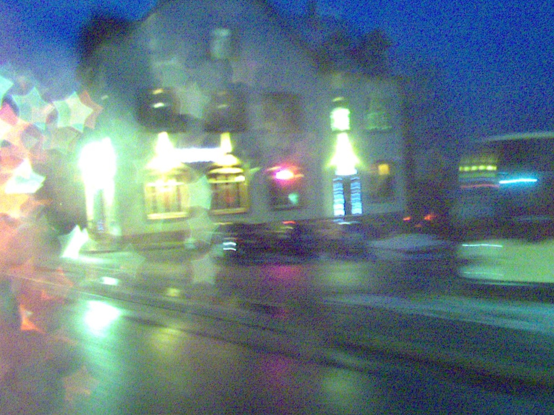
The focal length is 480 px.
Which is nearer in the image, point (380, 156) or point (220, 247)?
point (220, 247)

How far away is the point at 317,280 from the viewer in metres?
11.0

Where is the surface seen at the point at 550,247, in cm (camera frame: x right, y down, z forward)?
(479, 69, 899)

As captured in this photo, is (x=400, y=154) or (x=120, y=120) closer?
(x=120, y=120)

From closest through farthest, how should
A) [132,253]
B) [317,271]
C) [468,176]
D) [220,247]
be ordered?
[468,176] < [317,271] < [220,247] < [132,253]

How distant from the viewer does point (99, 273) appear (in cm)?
1081

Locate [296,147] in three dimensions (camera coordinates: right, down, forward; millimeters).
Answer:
(1060, -3323, 27535)

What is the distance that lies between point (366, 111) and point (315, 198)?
6917mm

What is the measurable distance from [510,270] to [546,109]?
2.88 metres

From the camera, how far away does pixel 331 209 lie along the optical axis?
95.9 ft

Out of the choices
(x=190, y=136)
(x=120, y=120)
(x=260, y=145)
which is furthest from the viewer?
(x=260, y=145)

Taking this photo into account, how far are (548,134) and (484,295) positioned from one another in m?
3.08

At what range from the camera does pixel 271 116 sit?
26761 millimetres

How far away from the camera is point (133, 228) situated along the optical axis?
22.9 m

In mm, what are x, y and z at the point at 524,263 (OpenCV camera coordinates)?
(4388, 991, 9078)

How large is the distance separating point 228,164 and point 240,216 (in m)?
2.78

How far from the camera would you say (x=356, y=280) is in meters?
11.2

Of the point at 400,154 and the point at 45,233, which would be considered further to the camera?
the point at 400,154

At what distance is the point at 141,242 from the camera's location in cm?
2306

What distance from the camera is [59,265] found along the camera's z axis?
1289cm

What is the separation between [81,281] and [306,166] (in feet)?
63.2

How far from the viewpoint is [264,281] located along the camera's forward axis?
10.5 meters

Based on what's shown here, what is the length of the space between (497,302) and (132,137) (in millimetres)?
19152
